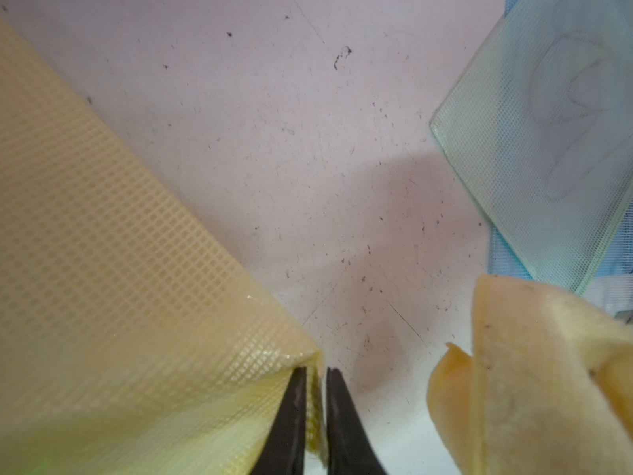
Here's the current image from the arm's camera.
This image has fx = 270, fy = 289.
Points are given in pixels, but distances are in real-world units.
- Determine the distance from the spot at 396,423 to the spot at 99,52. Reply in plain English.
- Estimated: 10.7 inches.
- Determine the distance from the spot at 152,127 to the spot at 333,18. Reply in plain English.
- Estimated: 4.7 inches.
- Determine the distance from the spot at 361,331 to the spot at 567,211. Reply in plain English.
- Estimated: 9.8 inches.
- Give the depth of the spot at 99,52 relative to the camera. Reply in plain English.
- That's 4.5 inches.
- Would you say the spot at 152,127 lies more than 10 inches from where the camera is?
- No.
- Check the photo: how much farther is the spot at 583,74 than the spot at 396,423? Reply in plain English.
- 2.5 inches farther.
